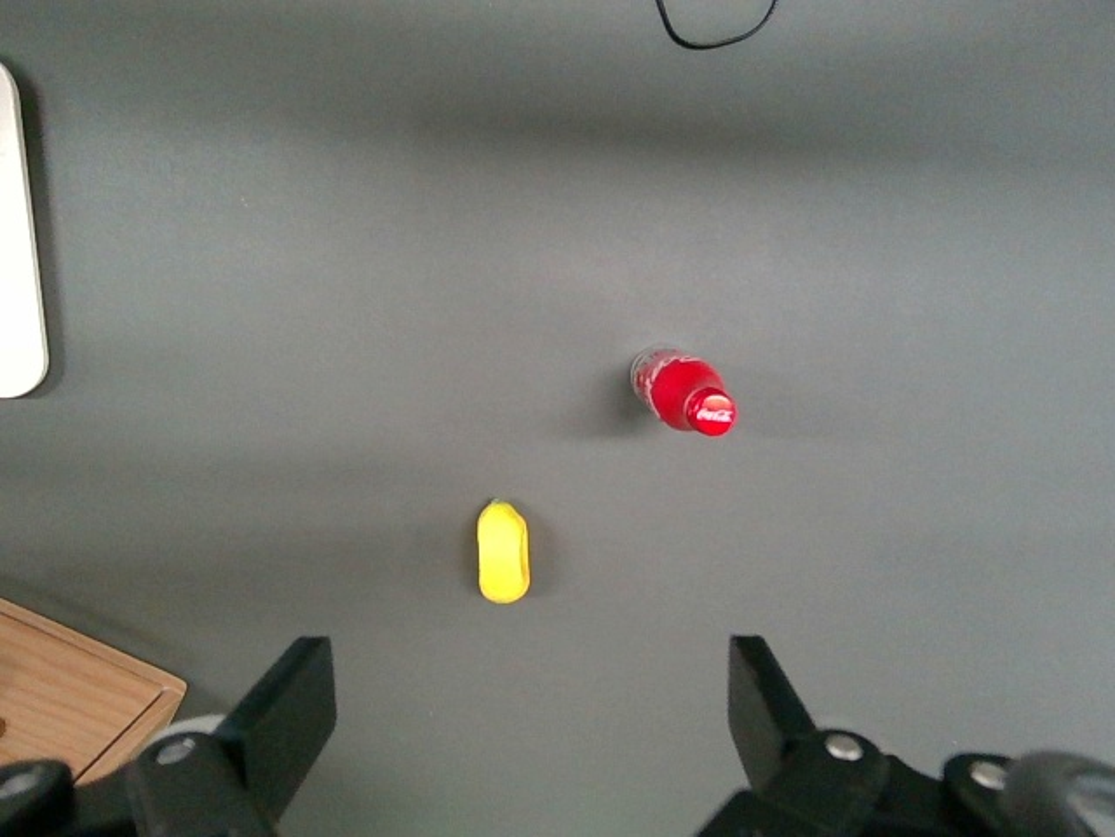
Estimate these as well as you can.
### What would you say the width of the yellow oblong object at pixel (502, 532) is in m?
0.040 m

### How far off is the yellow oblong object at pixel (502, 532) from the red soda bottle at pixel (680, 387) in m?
0.202 m

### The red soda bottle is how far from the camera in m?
0.464 m

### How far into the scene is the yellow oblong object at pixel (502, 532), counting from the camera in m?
0.568 m

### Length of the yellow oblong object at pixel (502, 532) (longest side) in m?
0.084 m

